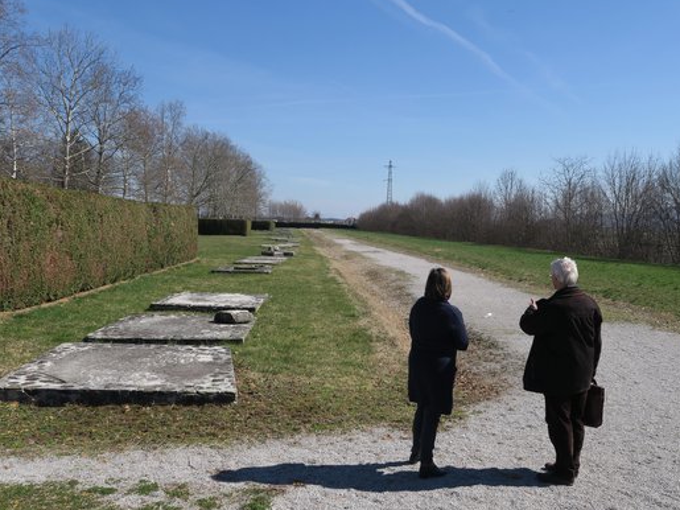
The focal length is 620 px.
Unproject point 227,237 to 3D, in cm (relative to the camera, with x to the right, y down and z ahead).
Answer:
(-892, -141, 4944)

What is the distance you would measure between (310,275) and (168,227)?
4942 millimetres

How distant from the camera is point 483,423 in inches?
216

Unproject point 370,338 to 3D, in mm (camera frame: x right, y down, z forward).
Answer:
(454, 1249, 9189)

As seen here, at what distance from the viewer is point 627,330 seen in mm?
10826

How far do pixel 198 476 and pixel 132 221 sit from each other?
1330 centimetres

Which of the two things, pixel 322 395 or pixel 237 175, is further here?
pixel 237 175

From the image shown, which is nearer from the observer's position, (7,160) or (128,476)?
(128,476)

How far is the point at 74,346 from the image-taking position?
7.35 meters

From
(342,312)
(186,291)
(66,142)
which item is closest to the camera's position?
(342,312)

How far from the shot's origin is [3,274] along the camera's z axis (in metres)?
9.85

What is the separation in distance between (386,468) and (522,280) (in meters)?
17.4

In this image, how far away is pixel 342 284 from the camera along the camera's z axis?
1712 cm

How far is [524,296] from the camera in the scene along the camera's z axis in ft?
52.5

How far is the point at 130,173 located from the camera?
155 ft

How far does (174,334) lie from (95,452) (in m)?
3.82

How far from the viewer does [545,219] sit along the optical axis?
51.3 meters

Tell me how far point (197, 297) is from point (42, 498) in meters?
8.76

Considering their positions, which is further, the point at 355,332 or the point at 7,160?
the point at 7,160

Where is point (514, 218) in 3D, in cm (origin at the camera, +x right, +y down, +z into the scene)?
(1602, -333, 5668)

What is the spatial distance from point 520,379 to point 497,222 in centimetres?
5493

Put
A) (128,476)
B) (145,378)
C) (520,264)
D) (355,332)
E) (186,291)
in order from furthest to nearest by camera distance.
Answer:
(520,264)
(186,291)
(355,332)
(145,378)
(128,476)

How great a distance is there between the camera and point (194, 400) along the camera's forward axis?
18.3 feet
